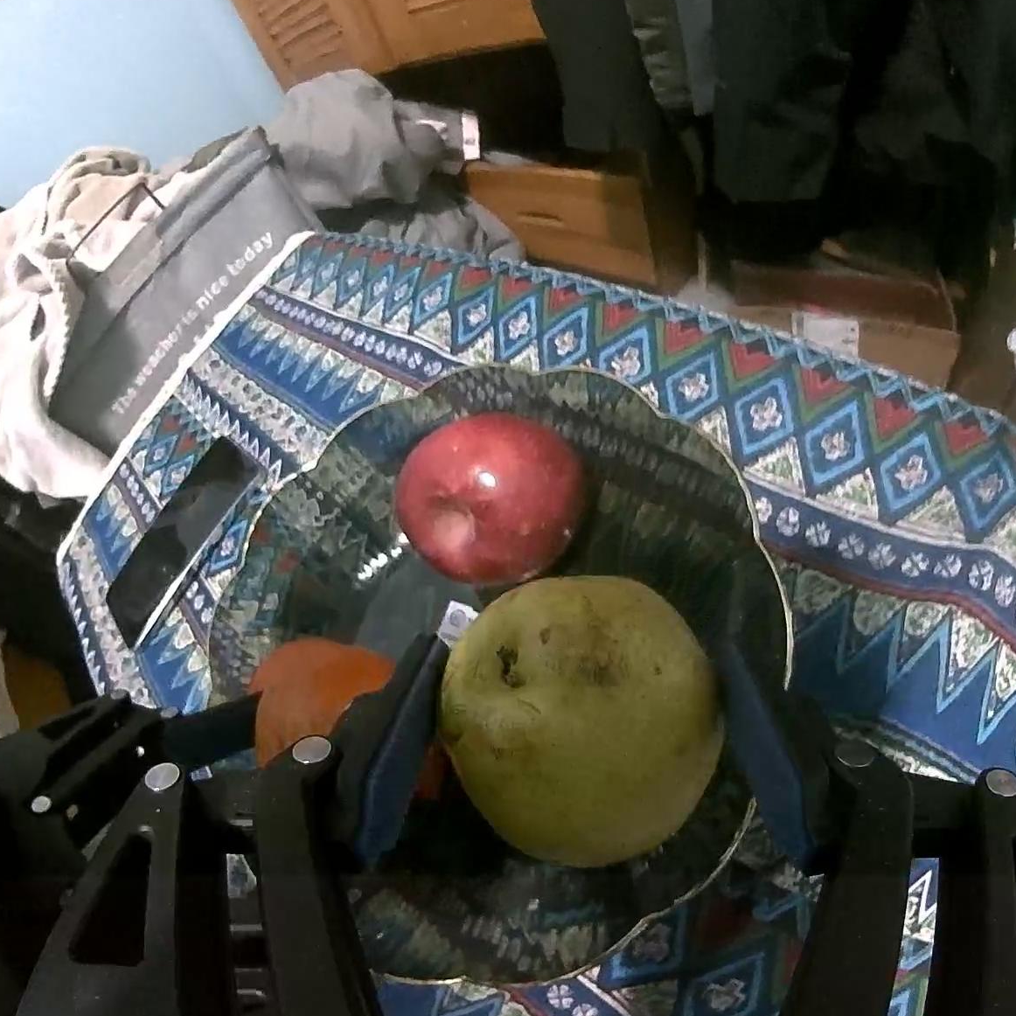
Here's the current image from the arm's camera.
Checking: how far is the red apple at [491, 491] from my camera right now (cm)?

19.4

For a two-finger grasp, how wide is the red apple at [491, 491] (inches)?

2.8

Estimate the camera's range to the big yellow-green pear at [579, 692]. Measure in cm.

9.4

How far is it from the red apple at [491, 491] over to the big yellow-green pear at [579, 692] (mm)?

112

